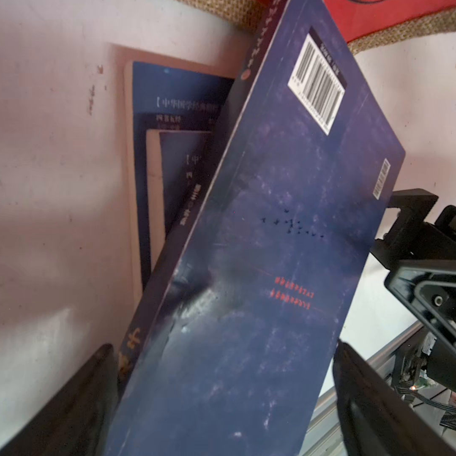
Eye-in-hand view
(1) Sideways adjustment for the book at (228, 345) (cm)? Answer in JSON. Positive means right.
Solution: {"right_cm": 0.2}
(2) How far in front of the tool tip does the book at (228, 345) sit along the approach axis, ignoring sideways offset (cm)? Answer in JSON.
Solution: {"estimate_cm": 2.0}
